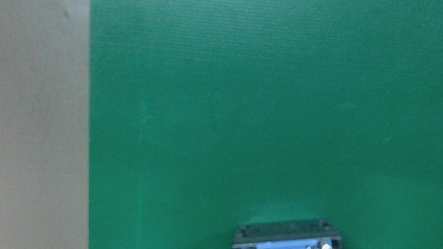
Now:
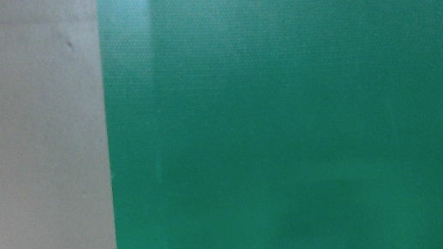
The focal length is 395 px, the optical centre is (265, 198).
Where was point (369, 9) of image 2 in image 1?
[386, 26]
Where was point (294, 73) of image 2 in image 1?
[297, 85]
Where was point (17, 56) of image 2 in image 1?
[9, 21]
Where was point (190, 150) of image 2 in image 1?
[176, 154]
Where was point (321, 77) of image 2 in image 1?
[325, 93]
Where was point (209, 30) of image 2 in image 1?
[210, 27]
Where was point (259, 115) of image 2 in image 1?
[254, 125]
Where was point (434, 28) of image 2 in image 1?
out of view
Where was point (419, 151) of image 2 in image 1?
[419, 184]
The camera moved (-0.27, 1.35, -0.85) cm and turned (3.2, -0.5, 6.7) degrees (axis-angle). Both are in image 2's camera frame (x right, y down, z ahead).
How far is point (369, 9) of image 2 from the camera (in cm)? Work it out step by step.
In image 1: (386, 26)
Lens distortion: small
Corrected for the turn = (386, 26) rotated by (-3.2, 0.5, -6.7) degrees = (368, 38)
Disparity in y = 38 - 9 = 29 px
Pixels from centre = 38 - 198 = -160 px
Depth = (focal length * move down - pixels from centre * move ahead) / disparity = (395 * 1.35 - (-160) * (-0.85)) / 29 = (533.25 - 136) / 29 = 397.25 / 29 = 13.7 cm
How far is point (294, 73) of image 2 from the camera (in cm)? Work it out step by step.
In image 1: (297, 85)
Lens distortion: small
Corrected for the turn = (297, 85) rotated by (-3.2, 0.5, -6.7) degrees = (288, 105)
Disparity in y = 105 - 73 = 32 px
Pixels from centre = 105 - 198 = -93 px
Depth = (focal length * move down - pixels from centre * move ahead) / disparity = (395 * 1.35 - (-93) * (-0.85)) / 32 = (533.25 - 79.05) / 32 = 454.2 / 32 = 14.2 cm
